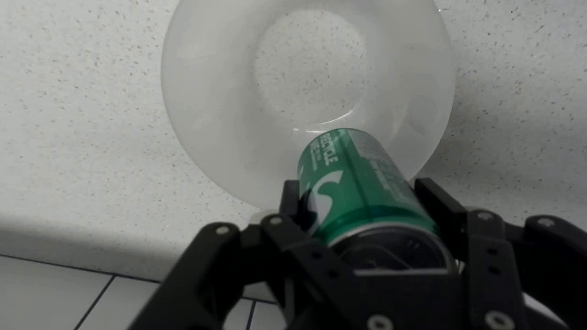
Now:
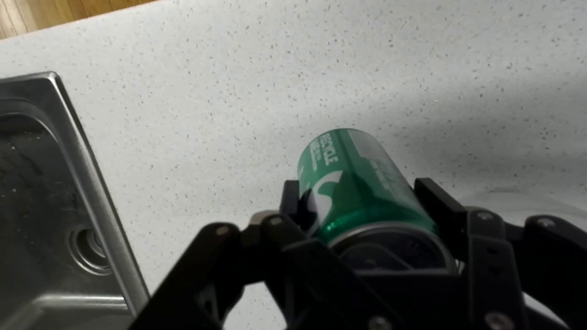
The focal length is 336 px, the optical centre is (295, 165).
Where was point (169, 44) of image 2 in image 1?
out of view
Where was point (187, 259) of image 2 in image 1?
on the gripper
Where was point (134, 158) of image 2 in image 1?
out of view
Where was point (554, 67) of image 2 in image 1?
out of view
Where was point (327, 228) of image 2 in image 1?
moved
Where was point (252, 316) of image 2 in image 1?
[51, 112]
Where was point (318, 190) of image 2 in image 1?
moved
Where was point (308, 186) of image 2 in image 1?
moved
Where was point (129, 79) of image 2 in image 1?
out of view
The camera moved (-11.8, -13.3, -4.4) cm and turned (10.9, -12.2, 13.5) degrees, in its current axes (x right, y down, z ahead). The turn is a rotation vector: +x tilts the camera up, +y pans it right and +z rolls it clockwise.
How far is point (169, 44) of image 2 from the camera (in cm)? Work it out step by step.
Match in image 1: out of view, so can't triangulate
Depth ~ 33.4 cm
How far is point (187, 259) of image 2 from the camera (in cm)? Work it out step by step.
Match in image 1: it moves with the camera, so can't triangulate
Depth ~ 10.2 cm
